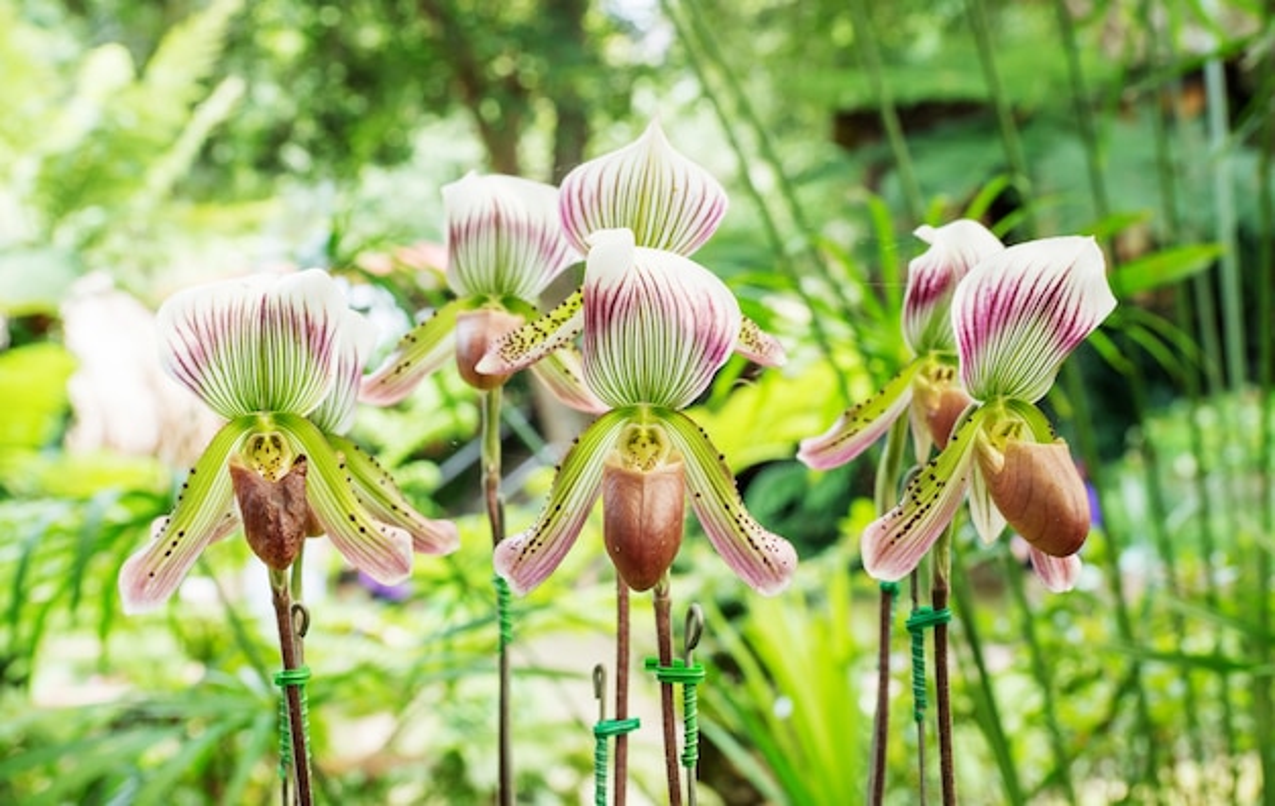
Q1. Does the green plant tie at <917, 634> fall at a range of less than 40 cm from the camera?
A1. no

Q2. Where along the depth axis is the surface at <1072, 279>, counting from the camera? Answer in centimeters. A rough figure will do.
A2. 48

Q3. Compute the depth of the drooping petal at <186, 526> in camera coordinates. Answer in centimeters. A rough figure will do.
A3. 49

